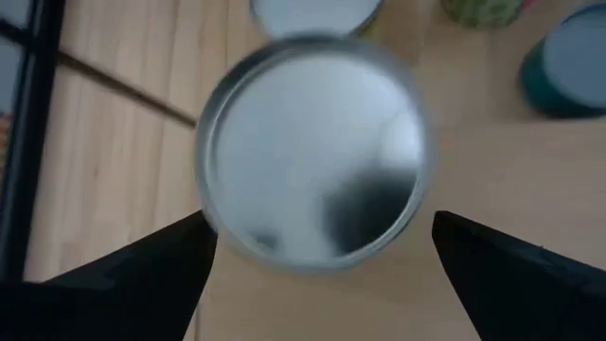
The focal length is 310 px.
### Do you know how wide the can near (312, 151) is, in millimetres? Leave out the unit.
62

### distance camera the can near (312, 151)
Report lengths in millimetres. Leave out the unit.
78

